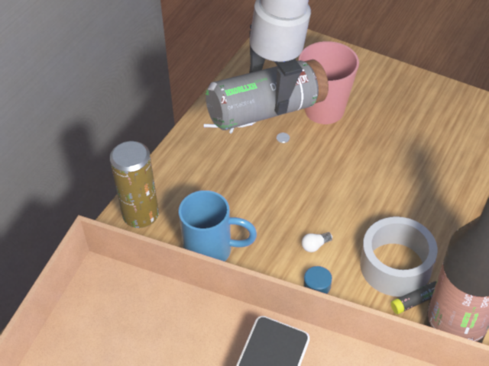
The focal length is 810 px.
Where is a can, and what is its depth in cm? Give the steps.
Pixel: (134, 184)
Edges: (116, 187), (154, 181)
Apparent size = √((154 - 116)² + (187 - 181)²) = 38 px
Actual size ≈ 5.1 cm
Depth = focal length × actual size / apparent size = 810 × 5.1 / 38 = 108.7 cm
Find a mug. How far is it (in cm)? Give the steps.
Pixel: (206, 216)
Edges: (190, 250), (228, 209)
Apparent size = √((228 - 190)² + (250 - 209)²) = 56 px
Actual size ≈ 7.5 cm
Depth = focal length × actual size / apparent size = 810 × 7.5 / 56 = 108.5 cm
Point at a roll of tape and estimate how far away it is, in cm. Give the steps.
Pixel: (401, 236)
Edges: (390, 295), (406, 218)
Apparent size = √((406 - 390)² + (295 - 218)²) = 79 px
Actual size ≈ 10.8 cm
Depth = focal length × actual size / apparent size = 810 × 10.8 / 79 = 110.7 cm
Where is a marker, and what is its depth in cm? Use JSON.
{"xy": [413, 298], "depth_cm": 106.3}
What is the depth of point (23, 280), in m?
1.54
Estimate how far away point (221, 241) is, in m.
1.08
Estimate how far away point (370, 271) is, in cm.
107.6
